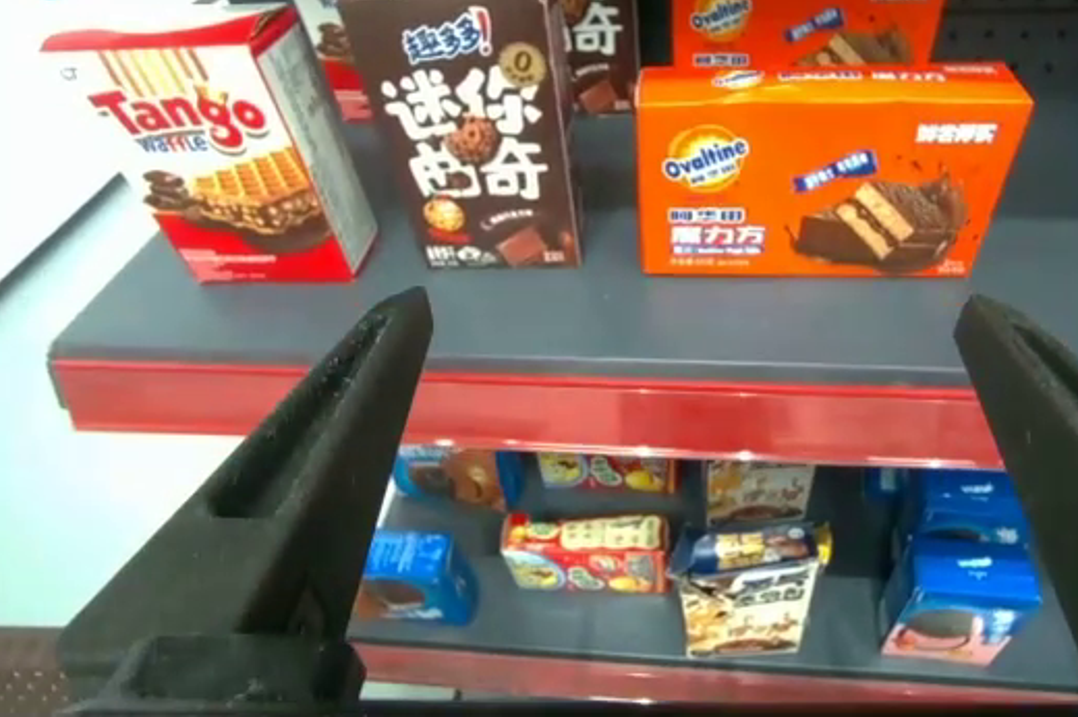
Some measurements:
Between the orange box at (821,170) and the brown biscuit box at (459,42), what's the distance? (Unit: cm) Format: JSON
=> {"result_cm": 17.2}
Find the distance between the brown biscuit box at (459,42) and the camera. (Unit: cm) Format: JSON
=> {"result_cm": 28.6}
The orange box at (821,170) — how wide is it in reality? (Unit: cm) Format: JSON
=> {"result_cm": 10.3}
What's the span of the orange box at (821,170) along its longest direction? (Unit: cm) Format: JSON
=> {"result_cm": 16.9}
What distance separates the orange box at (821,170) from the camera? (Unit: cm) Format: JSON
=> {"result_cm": 31.8}
